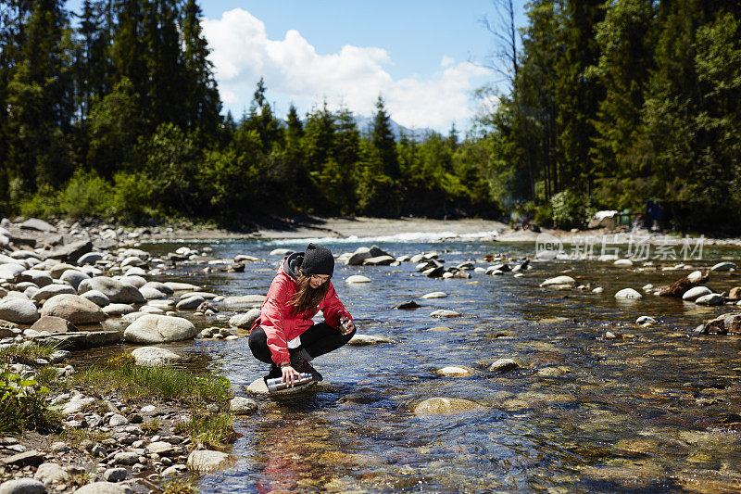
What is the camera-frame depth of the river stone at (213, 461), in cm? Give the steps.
Edge pixels: (187, 461), (234, 461)
Real size parallel to the image plane ≈ 31.4 cm
Size in the image = 234 - 187 = 47 px
Focal length ≈ 540 px
Distance = focal length * real size / size in the image = 540 * 31.4 / 47 = 360.8 cm
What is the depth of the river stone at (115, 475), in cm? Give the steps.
Edge pixels: (103, 476), (128, 473)
Real size parallel to the image plane ≈ 15.0 cm
Size in the image = sqrt((128 - 103)^2 + (476 - 473)^2) = 25 px
Distance = focal length * real size / size in the image = 540 * 15.0 / 25 = 324.0 cm
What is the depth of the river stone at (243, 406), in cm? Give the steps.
Edge pixels: (229, 405), (257, 405)
Real size parallel to the image plane ≈ 24.3 cm
Size in the image = 257 - 229 = 28 px
Distance = focal length * real size / size in the image = 540 * 24.3 / 28 = 468.6 cm
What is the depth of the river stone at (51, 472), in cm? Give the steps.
Edge pixels: (34, 475), (69, 475)
Real size parallel to the image plane ≈ 19.8 cm
Size in the image = 69 - 34 = 35 px
Distance = focal length * real size / size in the image = 540 * 19.8 / 35 = 305.5 cm
